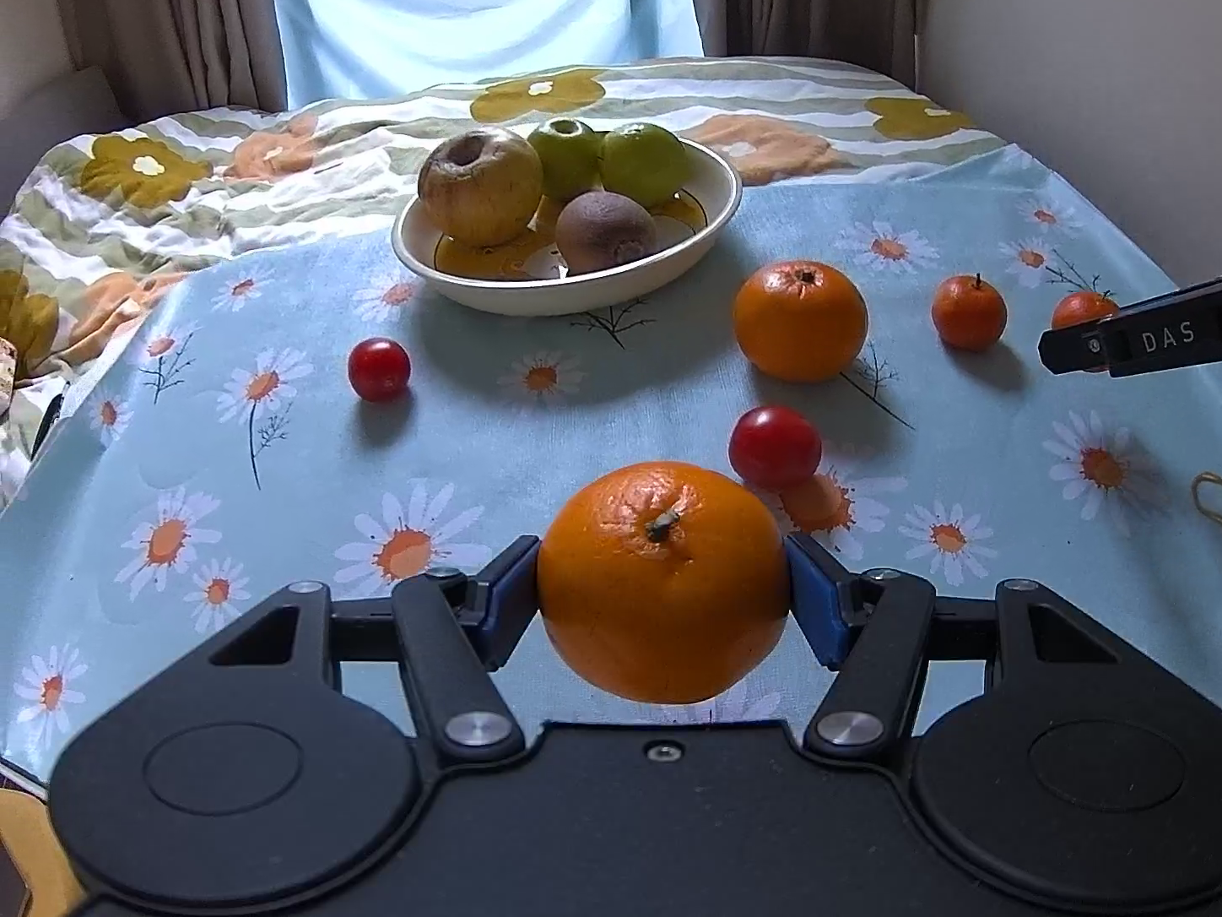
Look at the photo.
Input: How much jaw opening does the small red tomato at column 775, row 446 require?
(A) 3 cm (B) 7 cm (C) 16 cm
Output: (A) 3 cm
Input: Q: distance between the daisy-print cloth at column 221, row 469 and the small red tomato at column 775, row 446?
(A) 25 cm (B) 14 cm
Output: (A) 25 cm
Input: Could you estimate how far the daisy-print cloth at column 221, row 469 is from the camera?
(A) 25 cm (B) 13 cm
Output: (A) 25 cm
